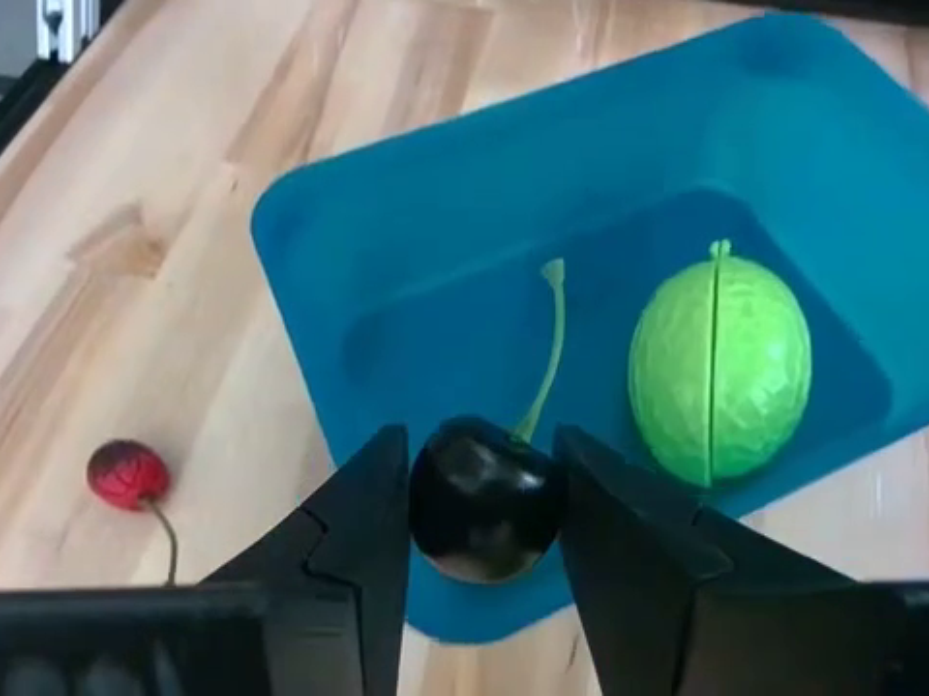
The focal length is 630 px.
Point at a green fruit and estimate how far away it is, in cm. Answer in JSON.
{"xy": [720, 374], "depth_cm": 16.2}
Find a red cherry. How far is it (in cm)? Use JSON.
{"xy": [126, 474], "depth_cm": 18.4}
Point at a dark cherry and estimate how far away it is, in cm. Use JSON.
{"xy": [482, 501], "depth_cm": 9.2}
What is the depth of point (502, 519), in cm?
9.2
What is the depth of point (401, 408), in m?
0.21
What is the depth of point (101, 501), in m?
0.20
